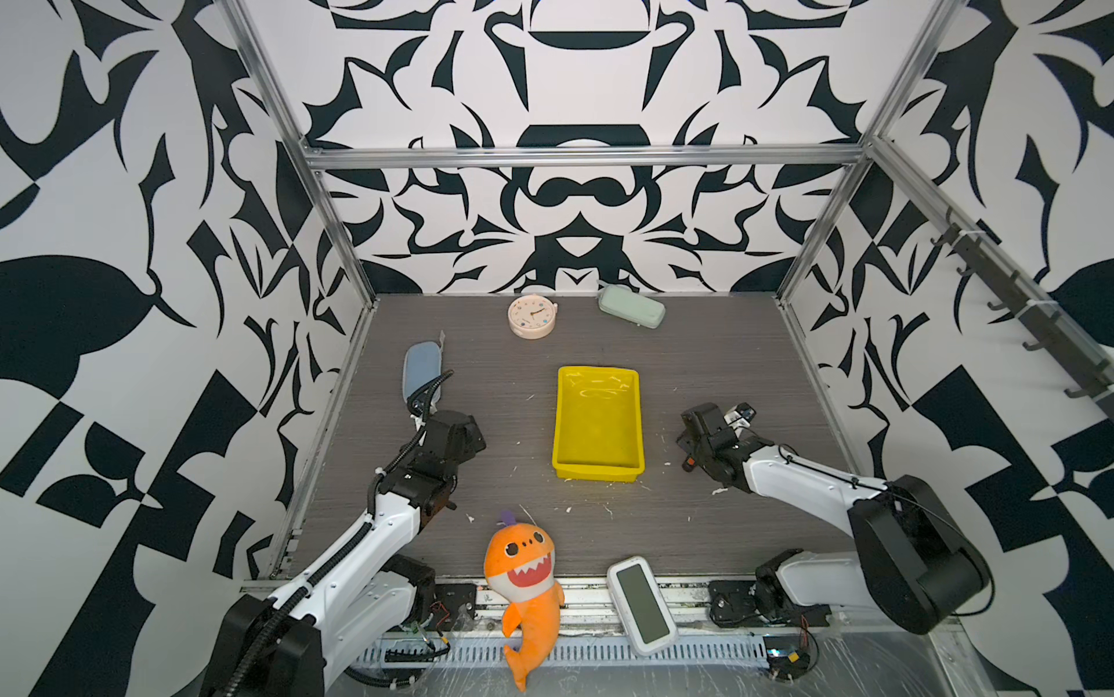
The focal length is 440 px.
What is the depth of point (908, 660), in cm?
70.5
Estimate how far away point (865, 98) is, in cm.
88.9
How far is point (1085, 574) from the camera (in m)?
0.579
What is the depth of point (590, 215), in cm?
108.9
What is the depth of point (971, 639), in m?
0.721
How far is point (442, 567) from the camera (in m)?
0.811
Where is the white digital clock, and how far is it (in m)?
(648, 622), 0.699 m
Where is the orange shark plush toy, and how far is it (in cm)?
(519, 561), 71.9 cm
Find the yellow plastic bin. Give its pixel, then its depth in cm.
(599, 435), 97.4 cm
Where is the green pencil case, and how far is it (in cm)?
(647, 311), 116.7 cm
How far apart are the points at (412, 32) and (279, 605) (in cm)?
88.2
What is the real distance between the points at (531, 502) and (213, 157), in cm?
82.1
